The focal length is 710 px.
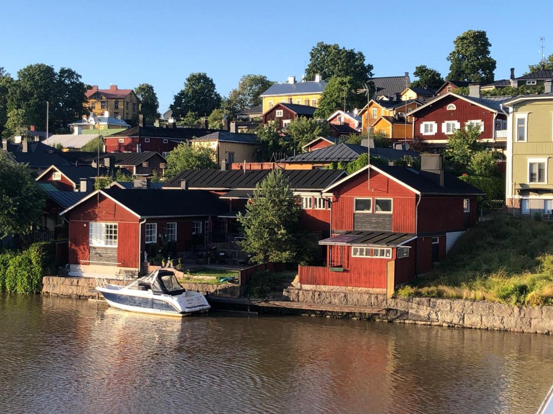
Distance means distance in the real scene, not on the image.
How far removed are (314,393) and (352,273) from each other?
11790 millimetres

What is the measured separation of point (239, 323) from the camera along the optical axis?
32.8 meters

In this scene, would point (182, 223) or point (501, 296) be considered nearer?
point (501, 296)

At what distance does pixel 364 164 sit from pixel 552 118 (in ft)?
40.2

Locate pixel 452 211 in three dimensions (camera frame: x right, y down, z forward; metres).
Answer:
(9.85, 0.24, 39.66)

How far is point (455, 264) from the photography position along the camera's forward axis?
3709 cm

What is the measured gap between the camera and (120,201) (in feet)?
132

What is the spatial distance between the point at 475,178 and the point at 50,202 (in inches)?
1090

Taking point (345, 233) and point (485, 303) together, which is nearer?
point (485, 303)

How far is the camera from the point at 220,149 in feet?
227

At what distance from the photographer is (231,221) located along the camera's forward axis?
45.4 meters

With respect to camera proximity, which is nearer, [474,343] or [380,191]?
[474,343]

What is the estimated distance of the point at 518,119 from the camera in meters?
45.8

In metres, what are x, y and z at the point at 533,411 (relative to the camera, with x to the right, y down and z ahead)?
(7.79, 6.19, 21.52)

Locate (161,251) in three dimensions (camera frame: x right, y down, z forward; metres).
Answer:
(-6.55, 2.54, 40.47)

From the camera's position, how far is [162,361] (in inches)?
1065

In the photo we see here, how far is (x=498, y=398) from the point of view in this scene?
74.7 feet

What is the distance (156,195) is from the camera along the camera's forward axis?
43.0 meters

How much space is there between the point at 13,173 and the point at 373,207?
22.1 meters

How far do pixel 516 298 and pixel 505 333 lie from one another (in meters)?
1.64

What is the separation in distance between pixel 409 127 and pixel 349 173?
85.8 feet
